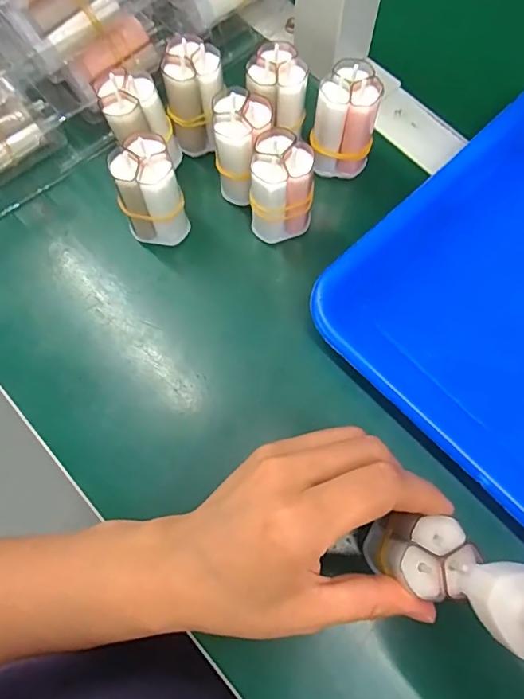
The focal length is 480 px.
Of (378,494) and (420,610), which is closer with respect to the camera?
(378,494)

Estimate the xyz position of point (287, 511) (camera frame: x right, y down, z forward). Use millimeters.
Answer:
(9, 60, 180)

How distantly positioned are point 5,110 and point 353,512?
307mm

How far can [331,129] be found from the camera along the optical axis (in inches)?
11.18

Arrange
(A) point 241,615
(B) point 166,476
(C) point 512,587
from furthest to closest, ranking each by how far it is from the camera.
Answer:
1. (B) point 166,476
2. (A) point 241,615
3. (C) point 512,587

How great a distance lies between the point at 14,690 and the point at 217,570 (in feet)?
0.308

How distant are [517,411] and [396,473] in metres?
0.136

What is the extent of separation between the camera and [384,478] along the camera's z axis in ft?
0.605

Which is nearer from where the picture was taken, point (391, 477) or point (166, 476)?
point (391, 477)

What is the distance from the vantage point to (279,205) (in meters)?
0.278

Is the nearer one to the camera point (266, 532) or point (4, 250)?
point (266, 532)

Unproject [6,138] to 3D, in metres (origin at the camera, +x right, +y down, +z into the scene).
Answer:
(-0.163, -0.134, 0.309)

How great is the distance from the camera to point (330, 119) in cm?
27.8

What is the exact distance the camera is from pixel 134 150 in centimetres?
25.8

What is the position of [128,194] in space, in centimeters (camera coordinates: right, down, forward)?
(-7.3, -8.5, 26.4)

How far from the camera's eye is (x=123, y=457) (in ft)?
0.901

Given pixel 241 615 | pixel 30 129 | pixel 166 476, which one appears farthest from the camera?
pixel 30 129

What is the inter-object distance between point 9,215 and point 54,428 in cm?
14.8

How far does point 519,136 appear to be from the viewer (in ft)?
0.989

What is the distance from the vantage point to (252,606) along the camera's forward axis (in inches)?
7.54

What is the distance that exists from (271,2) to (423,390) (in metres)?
0.303

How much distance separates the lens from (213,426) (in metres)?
0.282

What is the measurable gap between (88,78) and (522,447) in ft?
1.153
